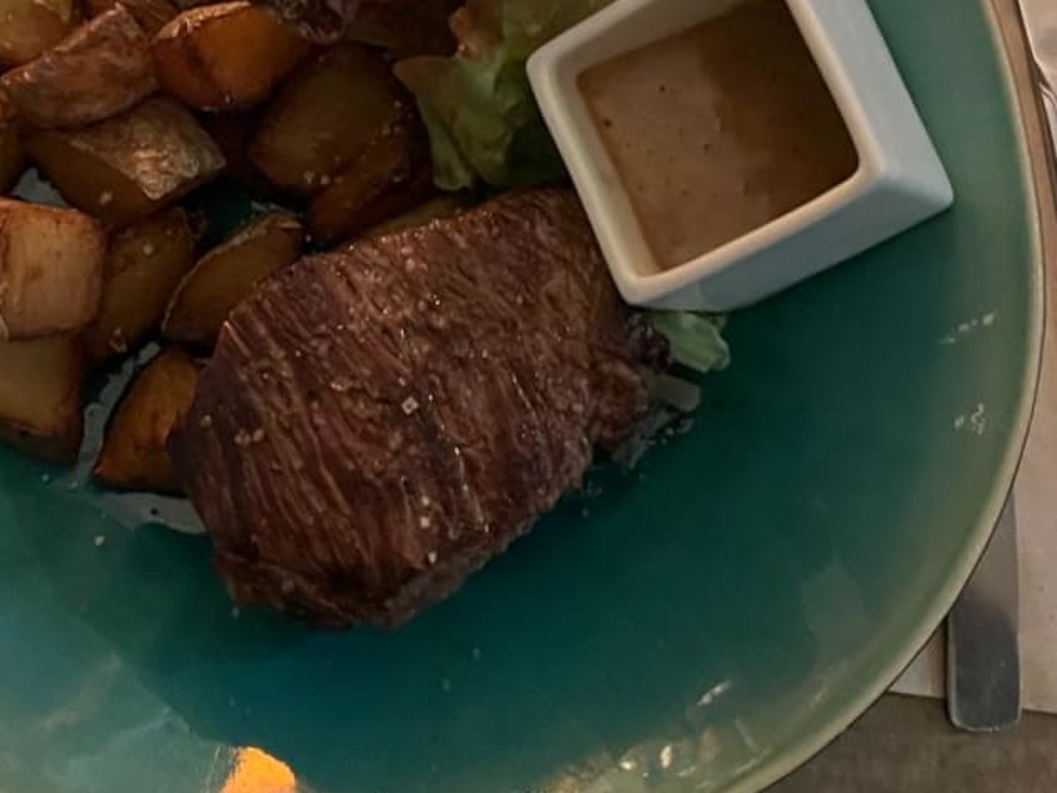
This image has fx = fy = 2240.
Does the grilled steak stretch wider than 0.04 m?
yes
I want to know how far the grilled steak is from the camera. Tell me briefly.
0.407 m from the camera.
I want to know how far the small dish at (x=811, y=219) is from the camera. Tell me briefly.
About 0.388 m from the camera.
